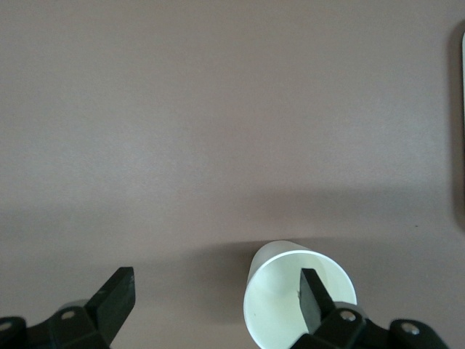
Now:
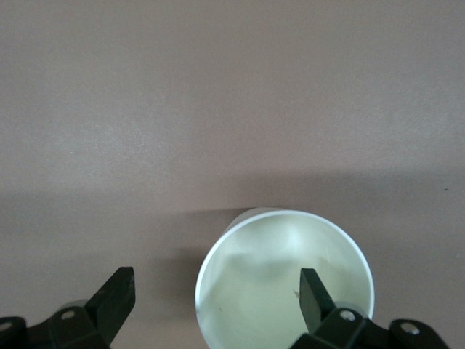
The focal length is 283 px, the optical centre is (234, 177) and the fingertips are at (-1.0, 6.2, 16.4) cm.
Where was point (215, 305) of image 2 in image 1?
[251, 313]
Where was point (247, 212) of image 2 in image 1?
[265, 247]
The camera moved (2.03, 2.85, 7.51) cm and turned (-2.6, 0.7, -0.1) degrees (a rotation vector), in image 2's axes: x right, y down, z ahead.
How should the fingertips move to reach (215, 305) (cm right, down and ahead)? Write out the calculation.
Same point in image 1: (251, 313)
Lens distortion: small
Corrected for the turn = (251, 313) rotated by (2.6, -0.7, 0.1) degrees = (247, 297)
Disparity in x = 247 - 215 = 32 px
Pixels from centre = 247 - 234 = 13 px
Depth = (focal length * move right - pixels from centre * move ahead) / disparity = (283 * 2.03 - 13 * 7.51) / 32 = (574.49 - 97.63) / 32 = 476.86 / 32 = 14.9 cm
Right of the camera = (x - centre x) * depth / focal length = (215 - 234) * 14.9 / 283 = -1.0 cm
Down from the camera = (y - centre y) * depth / focal length = (305 - 177) * 14.9 / 283 = 6.7 cm
Offset = (right, down, depth) - fingertips = (-1.0, 6.7, 14.9) - (-1.0, 6.2, 16.4) = (0.0, 0.5, -1.5) cm
Between the fingers? yes
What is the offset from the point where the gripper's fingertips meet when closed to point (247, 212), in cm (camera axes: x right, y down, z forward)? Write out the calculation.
Same point in image 1: (265, 247)
Lens distortion: small
Corrected for the turn = (265, 247) rotated by (2.6, -0.7, 0.1) degrees = (261, 233)
Disparity in y = 233 - 212 = 21 px
Pixels from centre = 233 - 177 = 56 px
Depth = (focal length * move down - pixels from centre * move ahead) / disparity = (283 * 2.85 - 56 * 7.51) / 21 = (806.55 - 420.56) / 21 = 385.99 / 21 = 18.4 cm
Right of the camera = (x - centre x) * depth / focal length = (247 - 234) * 18.4 / 283 = 0.8 cm
Down from the camera = (y - centre y) * depth / focal length = (212 - 177) * 18.4 / 283 = 2.3 cm
Offset = (right, down, depth) - fingertips = (0.8, 2.3, 18.4) - (-1.0, 6.2, 16.4) = (1.8, -3.9, 2.0) cm
Between the fingers? no
